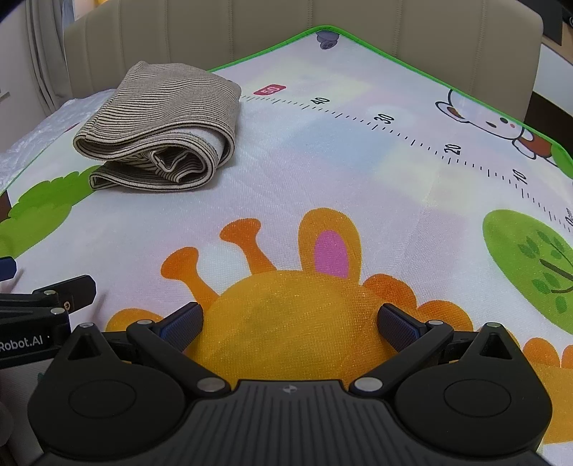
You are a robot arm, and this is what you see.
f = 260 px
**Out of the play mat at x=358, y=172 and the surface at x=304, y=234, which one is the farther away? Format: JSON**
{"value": "play mat at x=358, y=172"}

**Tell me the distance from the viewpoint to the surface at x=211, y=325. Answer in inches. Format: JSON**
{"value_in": 5.6}

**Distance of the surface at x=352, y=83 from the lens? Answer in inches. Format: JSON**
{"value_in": 16.0}

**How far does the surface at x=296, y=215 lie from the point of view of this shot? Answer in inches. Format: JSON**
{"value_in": 7.6}

